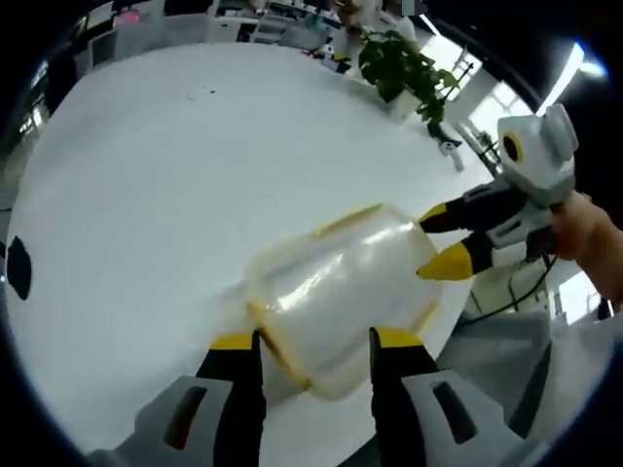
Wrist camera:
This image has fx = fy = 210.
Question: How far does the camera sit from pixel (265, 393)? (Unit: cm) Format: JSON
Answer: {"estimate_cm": 13.5}

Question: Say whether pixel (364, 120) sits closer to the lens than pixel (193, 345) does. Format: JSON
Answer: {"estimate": false}

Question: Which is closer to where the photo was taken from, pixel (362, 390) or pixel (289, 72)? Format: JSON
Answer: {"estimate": "pixel (362, 390)"}

